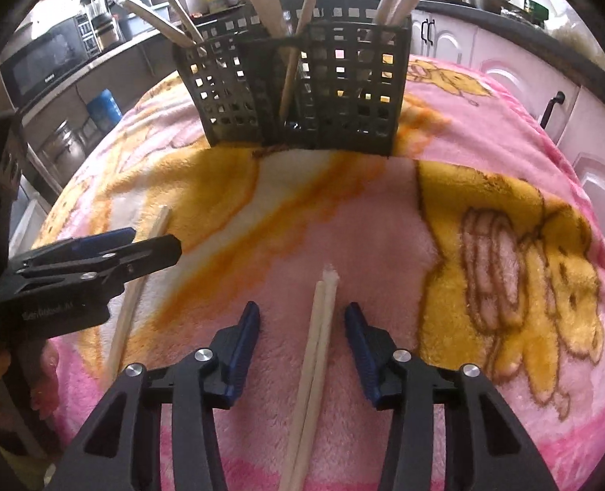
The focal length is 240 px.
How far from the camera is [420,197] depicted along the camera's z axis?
14.7cm

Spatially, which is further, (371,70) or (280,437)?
(371,70)

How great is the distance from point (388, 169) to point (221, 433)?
0.630 feet

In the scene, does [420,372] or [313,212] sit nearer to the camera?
[420,372]

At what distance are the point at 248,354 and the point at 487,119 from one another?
0.35 m

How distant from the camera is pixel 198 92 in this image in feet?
0.54

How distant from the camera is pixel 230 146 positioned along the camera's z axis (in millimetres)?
199

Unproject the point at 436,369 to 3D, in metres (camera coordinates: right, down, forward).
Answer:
(0.048, 0.045, 0.070)

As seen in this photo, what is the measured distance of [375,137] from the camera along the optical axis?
0.533 feet

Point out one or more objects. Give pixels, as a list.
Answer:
- black mesh caddy [304,93]

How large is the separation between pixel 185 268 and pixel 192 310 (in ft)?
0.10

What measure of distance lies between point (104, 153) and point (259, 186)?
34.0 centimetres

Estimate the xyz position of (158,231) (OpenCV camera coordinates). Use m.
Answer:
(-0.107, -0.011, 0.159)

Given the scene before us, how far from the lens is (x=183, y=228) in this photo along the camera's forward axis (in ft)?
0.53

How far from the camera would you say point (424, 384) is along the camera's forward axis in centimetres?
6.1

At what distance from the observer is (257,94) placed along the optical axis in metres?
0.16

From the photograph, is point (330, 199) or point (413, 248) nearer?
point (413, 248)

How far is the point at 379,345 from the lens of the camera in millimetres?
85
